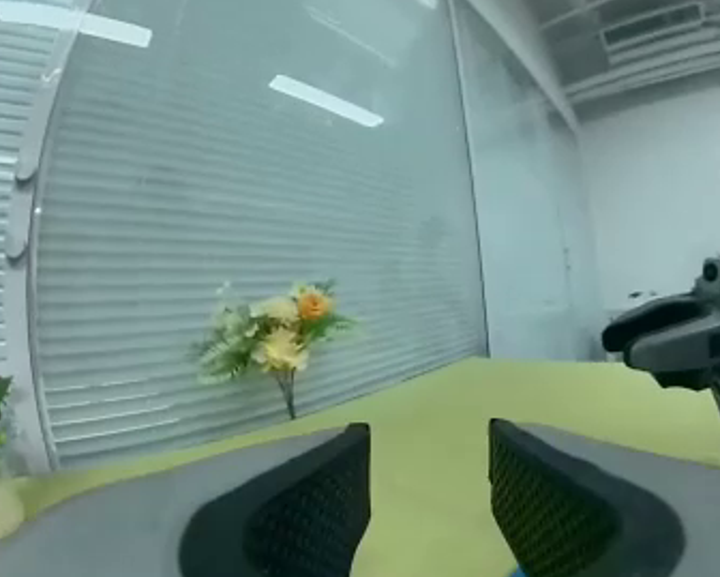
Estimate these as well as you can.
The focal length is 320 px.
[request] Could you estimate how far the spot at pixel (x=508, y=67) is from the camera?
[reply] It's 1.404 meters away.
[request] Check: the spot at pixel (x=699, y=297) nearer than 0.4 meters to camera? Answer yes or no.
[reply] yes
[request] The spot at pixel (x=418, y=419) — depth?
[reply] That's 0.500 meters.
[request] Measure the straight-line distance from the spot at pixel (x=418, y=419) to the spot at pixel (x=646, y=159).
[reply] My estimate is 3.111 meters.
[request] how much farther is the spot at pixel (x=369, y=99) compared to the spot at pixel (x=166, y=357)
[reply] Estimated 0.277 meters.
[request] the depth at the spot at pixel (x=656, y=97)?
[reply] I'd say 1.884 meters.
